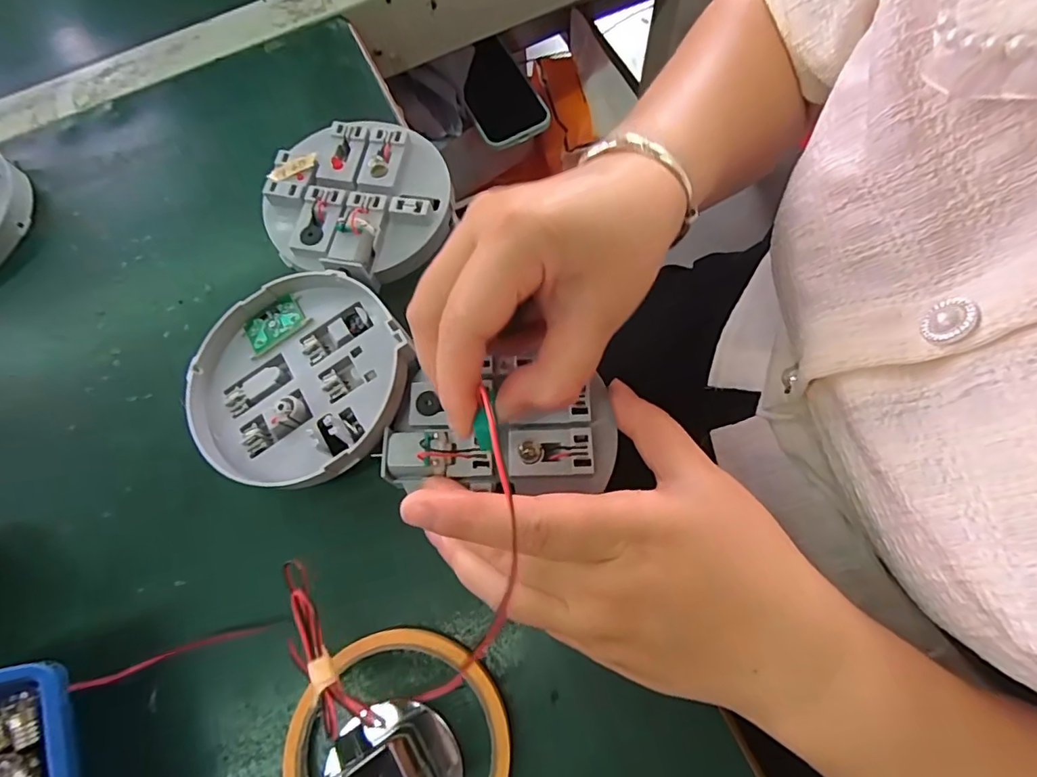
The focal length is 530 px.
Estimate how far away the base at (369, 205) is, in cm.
29.5
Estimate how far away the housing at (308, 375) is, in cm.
25.6
